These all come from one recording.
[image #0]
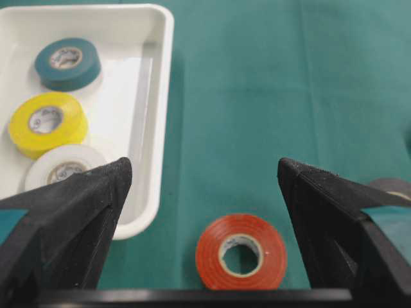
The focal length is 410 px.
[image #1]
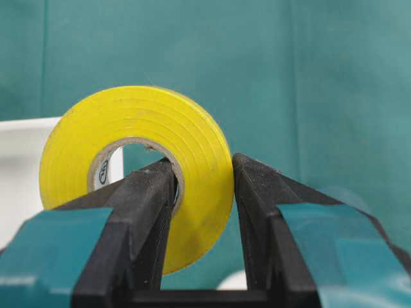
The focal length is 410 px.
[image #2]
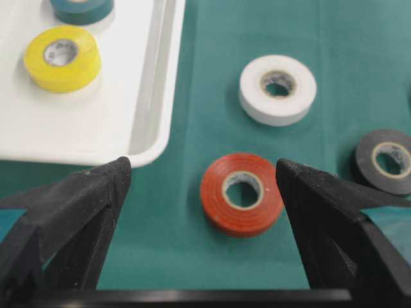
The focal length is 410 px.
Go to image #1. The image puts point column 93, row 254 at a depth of 7.6 cm.
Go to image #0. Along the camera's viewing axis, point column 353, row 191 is 11.5 cm out.
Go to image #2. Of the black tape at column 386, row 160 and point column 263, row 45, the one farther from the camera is point column 263, row 45.
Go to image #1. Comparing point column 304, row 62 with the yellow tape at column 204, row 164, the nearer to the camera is the yellow tape at column 204, row 164.
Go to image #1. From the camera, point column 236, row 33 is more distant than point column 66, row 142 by 25.3 cm.
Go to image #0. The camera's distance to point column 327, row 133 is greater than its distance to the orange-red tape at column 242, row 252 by 7.0 cm.
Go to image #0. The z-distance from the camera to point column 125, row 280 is 34.3 cm.
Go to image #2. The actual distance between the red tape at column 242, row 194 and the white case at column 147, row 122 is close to 11.9 cm.
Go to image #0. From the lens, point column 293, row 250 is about 35.5 cm away.
